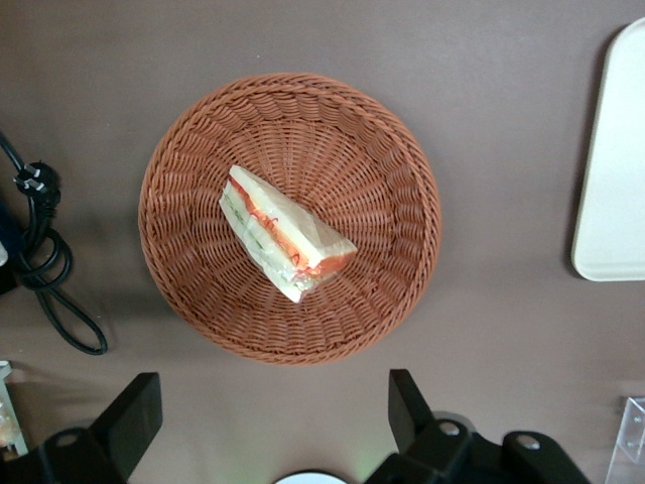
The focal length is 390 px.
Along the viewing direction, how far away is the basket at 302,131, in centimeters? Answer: Roughly 39 centimeters.
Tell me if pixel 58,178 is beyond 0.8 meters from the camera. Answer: no
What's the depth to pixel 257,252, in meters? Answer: Close to 0.34 meters.
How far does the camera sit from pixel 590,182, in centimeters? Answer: Its depth is about 41 centimeters.
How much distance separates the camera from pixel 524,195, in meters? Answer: Its depth is about 0.42 meters.
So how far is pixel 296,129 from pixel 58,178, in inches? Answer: Around 10 inches.
